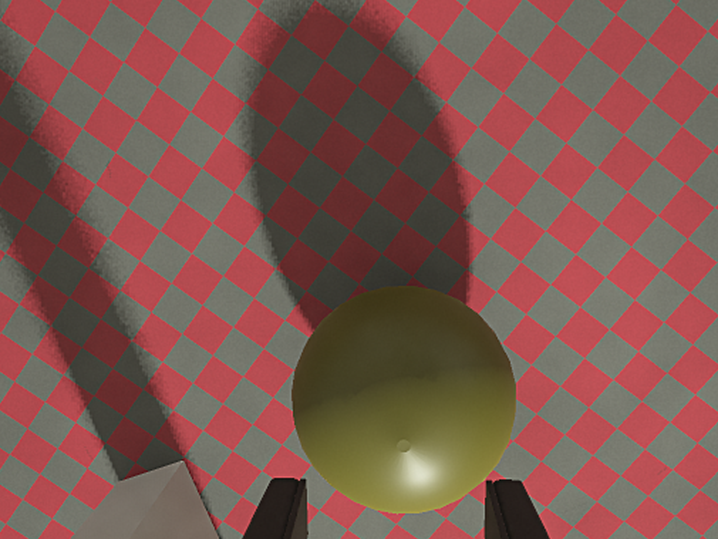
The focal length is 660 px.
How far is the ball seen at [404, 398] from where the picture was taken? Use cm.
~16.3 centimetres

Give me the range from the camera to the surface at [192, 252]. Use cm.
~22.6 centimetres

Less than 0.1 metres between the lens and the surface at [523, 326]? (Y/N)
N

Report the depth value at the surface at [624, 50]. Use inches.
~8.1 inches

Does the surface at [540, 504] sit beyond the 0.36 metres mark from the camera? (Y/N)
N

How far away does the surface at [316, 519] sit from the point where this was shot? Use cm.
~24.2 centimetres

